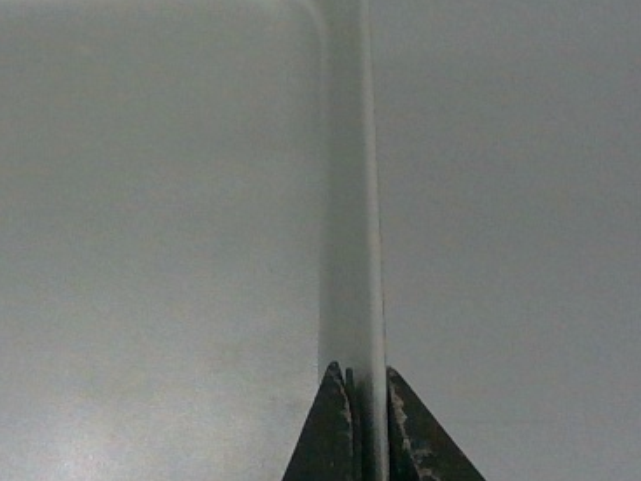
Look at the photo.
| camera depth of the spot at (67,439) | 0.103 m. |
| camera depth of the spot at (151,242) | 0.119 m. |
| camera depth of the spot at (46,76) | 0.141 m. |
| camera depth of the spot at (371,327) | 0.100 m. |
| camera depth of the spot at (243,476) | 0.099 m. |
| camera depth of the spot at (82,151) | 0.130 m. |
